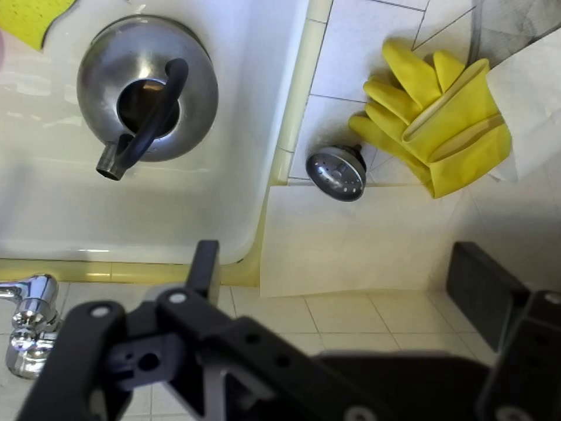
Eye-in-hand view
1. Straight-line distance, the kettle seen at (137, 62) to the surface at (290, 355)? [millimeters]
508mm
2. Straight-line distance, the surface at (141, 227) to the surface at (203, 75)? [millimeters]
236mm
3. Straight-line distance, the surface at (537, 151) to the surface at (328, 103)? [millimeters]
264mm
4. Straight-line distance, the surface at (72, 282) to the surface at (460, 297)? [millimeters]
538mm
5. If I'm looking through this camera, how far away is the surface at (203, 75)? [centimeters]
55.9cm
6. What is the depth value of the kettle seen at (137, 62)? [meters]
0.514m
